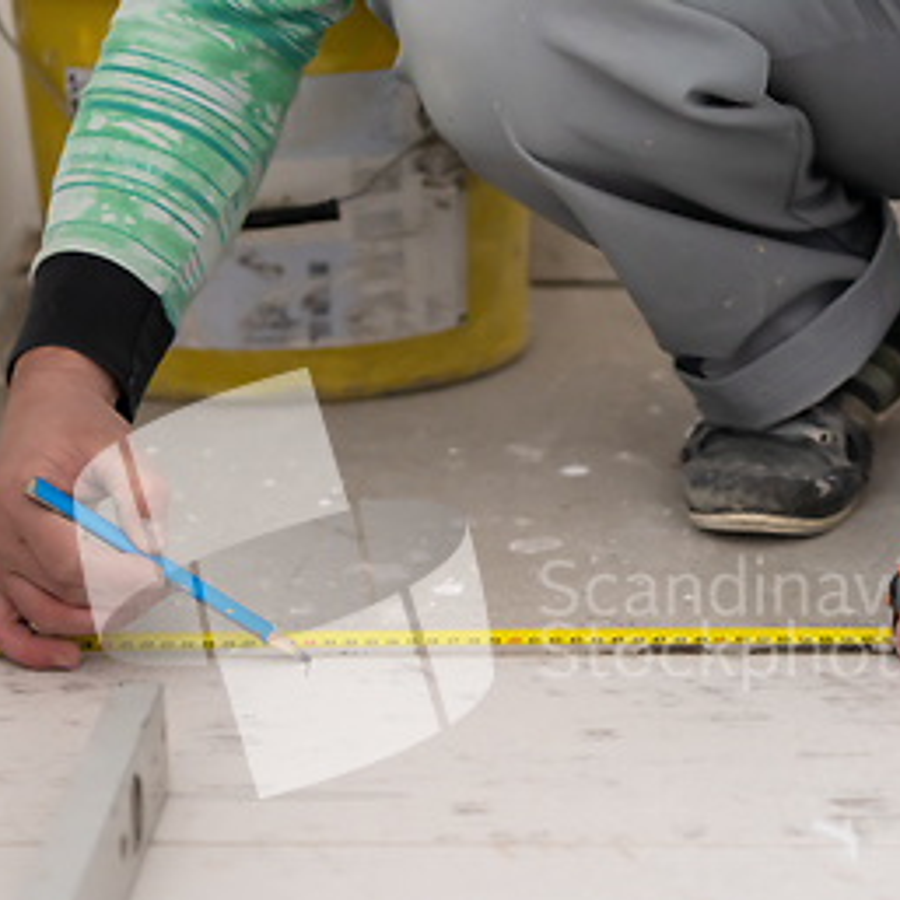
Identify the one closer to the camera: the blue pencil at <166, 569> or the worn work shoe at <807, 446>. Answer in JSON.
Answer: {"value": "blue pencil"}
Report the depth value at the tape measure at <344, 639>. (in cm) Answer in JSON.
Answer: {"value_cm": 122.8}
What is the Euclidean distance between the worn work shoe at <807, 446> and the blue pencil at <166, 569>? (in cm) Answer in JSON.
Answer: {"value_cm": 42.3}
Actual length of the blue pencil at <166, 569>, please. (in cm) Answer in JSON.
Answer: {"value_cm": 16.0}
